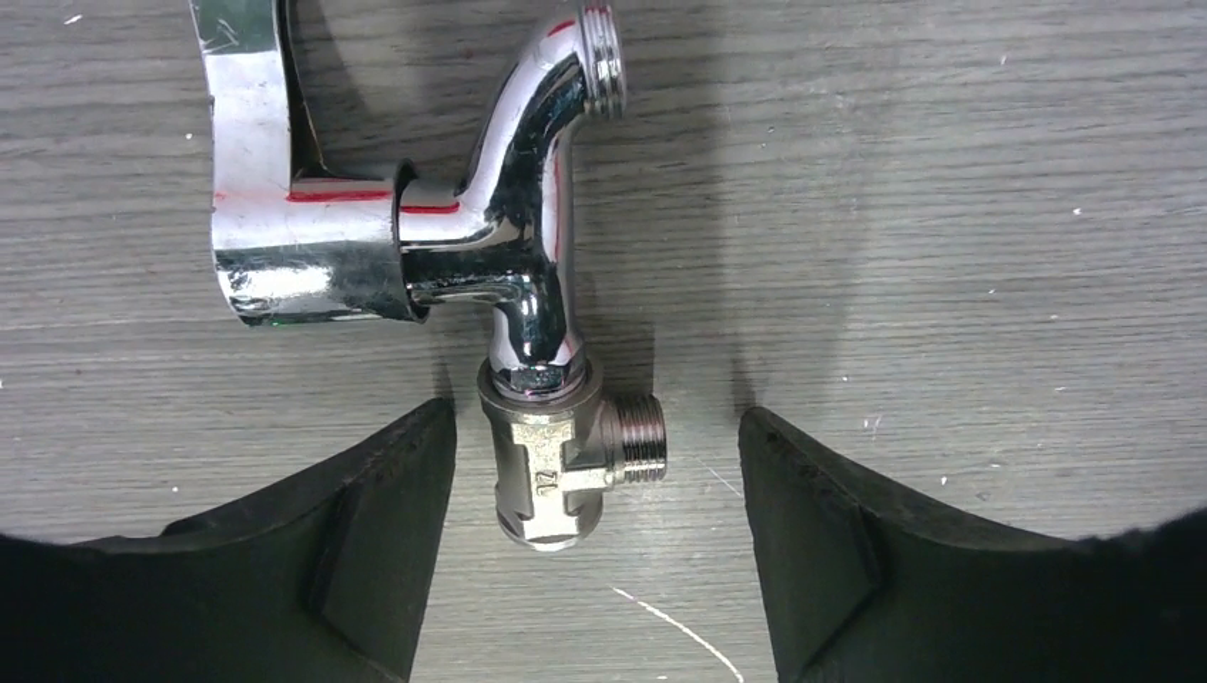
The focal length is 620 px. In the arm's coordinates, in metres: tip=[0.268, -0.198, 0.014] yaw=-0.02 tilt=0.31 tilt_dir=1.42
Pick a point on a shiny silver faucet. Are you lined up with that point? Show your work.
Shiny silver faucet: at (340, 245)
Where the gripper would land: (593, 419)
Offset right in the image: about -0.039 m
Offset up in the image: about 0.057 m
Image right, in the arm's axes = (cos(yaw), sin(yaw)) = (cos(-0.02), sin(-0.02)) = (1.000, -0.020)
Image up, in the arm's axes = (-sin(yaw), cos(yaw)) = (0.020, 1.000)
Move = offset right * image right + offset up * image up = -0.039 * (1.000, -0.020) + 0.057 * (0.020, 1.000) = (-0.038, 0.058) m
Target = tip + move = (0.268, -0.198) + (-0.038, 0.058) = (0.230, -0.140) m
Length of the move = sqrt((-0.038)^2 + 0.058^2) = 0.069 m
Lined up (within 0.02 m)? 0.069 >= 0.02, so no
